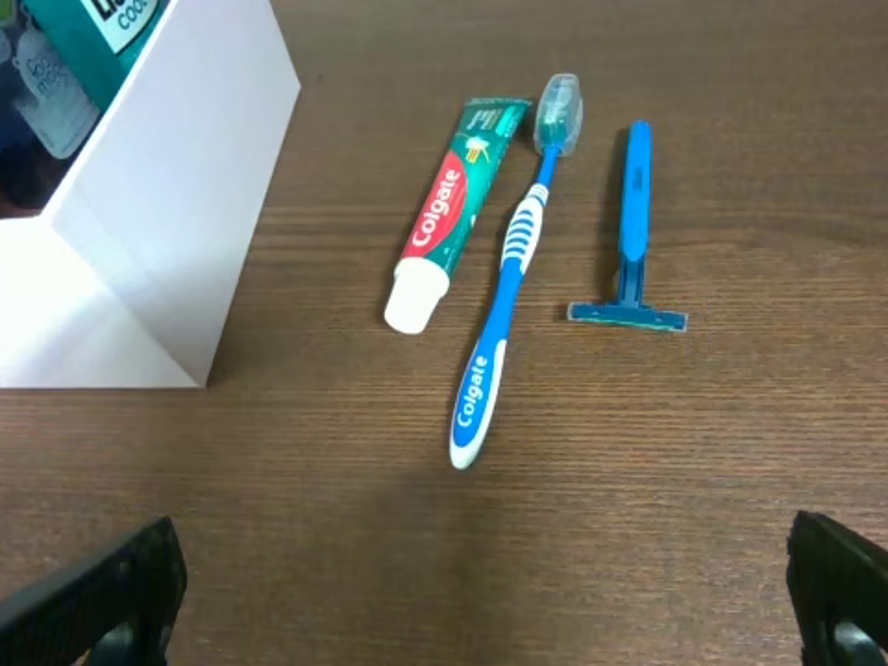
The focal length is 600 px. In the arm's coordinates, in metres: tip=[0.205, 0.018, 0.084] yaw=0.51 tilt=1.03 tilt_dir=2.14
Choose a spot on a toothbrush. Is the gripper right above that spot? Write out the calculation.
Toothbrush: pixel (559, 110)
Spot straight below the gripper: (500, 636)
Error right in the image ≈ 0.032 m
Error up in the image ≈ 0.210 m
Image right, in the arm's axes = (cos(yaw), sin(yaw)) = (cos(0.51), sin(0.51)) = (0.873, 0.488)
Image up, in the arm's axes = (-sin(yaw), cos(yaw)) = (-0.488, 0.873)
Move = error right × image right + error up × image up = 0.032 × (0.873, 0.488) + 0.210 × (-0.488, 0.873) = (-0.075, 0.199) m
Target = tip + move = (0.205, 0.018) + (-0.075, 0.199) = (0.130, 0.217) m
Length of the move = √((-0.075)² + 0.199²) = 0.213 m
Lined up (within 0.02 m)? 0.213 ≥ 0.02, so no
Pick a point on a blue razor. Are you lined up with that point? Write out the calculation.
Blue razor: pixel (626, 313)
Spot straight below the gripper: (500, 636)
Error right in the image ≈ 0.050 m
Error up in the image ≈ 0.107 m
Image right, in the arm's axes = (cos(yaw), sin(yaw)) = (cos(0.51), sin(0.51)) = (0.873, 0.488)
Image up, in the arm's axes = (-sin(yaw), cos(yaw)) = (-0.488, 0.873)
Move = error right × image right + error up × image up = 0.050 × (0.873, 0.488) + 0.107 × (-0.488, 0.873) = (-0.009, 0.118) m
Target = tip + move = (0.205, 0.018) + (-0.009, 0.118) = (0.196, 0.136) m
Length of the move = √((-0.009)² + 0.118²) = 0.118 m
Lined up (within 0.02 m)? 0.118 ≥ 0.02, so no
